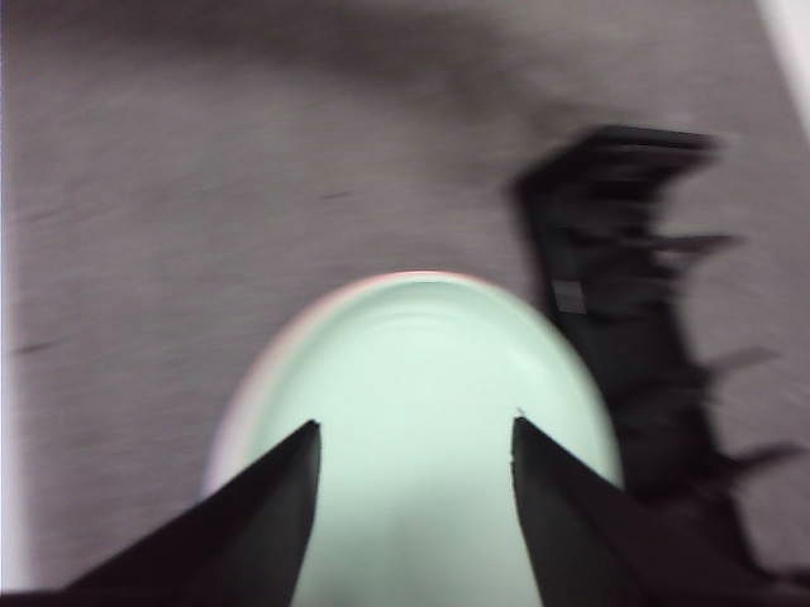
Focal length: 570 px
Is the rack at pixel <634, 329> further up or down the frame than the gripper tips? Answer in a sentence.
In the frame, the rack at pixel <634, 329> appears further up.
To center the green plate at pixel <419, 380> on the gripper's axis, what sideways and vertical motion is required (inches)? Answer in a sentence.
To center the green plate at pixel <419, 380> on the tool axis, the gripper moves 0.1 in right and 2.8 in down.
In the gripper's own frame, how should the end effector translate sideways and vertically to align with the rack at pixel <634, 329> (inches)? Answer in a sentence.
The sideways and vertical offset from the gripper's axis to the rack at pixel <634, 329> is 5.8 in right and 3.3 in down.
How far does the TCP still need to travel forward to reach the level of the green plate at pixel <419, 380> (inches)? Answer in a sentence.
Counting only the direction the gripper points, the green plate at pixel <419, 380> is ahead of the jaw tips by 6.1 in.
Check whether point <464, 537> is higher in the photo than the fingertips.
No.
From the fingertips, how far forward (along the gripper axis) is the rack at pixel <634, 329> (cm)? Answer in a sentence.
Along where the gripper points, the separation between its tips and the rack at pixel <634, 329> is 24.9 cm.
